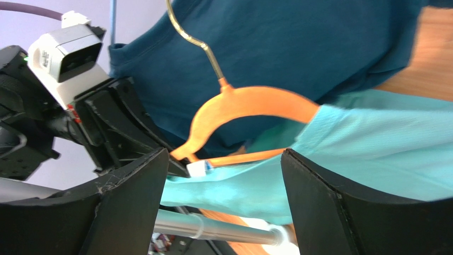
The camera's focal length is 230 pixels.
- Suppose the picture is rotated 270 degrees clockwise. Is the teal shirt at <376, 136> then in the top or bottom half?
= top
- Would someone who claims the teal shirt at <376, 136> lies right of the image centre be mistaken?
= no
